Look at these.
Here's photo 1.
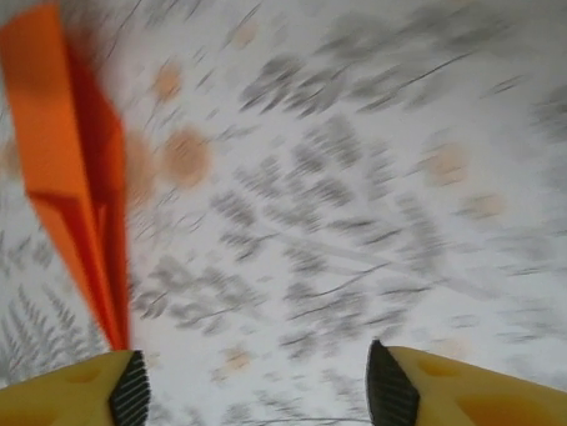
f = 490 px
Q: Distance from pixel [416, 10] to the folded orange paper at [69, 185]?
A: about 184 mm
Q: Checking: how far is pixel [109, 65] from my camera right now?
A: about 249 mm
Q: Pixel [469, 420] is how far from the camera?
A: about 68 mm
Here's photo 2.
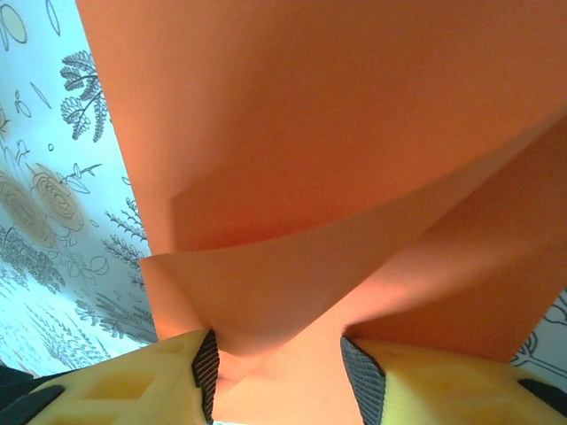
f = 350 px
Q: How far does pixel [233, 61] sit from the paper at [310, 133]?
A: about 19 mm
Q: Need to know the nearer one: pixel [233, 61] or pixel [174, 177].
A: pixel [233, 61]
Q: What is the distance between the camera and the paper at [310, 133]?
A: about 63 mm
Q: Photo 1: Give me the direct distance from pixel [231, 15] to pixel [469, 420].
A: about 185 mm
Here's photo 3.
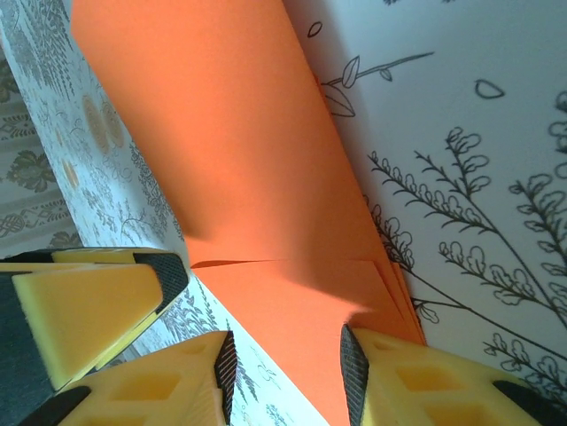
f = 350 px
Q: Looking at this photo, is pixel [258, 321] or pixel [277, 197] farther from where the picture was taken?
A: pixel [258, 321]
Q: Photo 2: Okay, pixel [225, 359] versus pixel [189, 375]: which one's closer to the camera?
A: pixel [189, 375]
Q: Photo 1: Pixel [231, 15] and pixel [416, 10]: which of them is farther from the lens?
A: pixel [231, 15]
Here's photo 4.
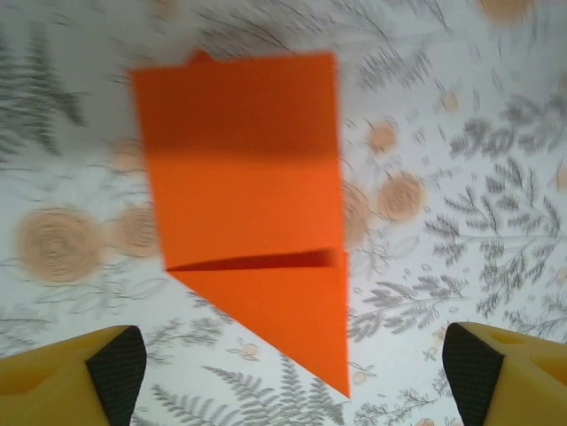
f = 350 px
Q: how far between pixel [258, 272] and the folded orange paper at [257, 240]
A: about 19 mm
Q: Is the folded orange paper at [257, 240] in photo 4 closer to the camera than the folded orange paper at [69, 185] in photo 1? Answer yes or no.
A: yes
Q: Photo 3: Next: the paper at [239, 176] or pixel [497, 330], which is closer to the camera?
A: pixel [497, 330]
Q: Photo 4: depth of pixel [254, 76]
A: about 171 mm
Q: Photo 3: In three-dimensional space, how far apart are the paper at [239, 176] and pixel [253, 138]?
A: about 15 mm
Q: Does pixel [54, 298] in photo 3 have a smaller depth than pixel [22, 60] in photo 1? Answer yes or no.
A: yes
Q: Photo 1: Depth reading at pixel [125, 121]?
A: about 249 mm
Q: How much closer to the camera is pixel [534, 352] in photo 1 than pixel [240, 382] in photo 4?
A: 35 mm
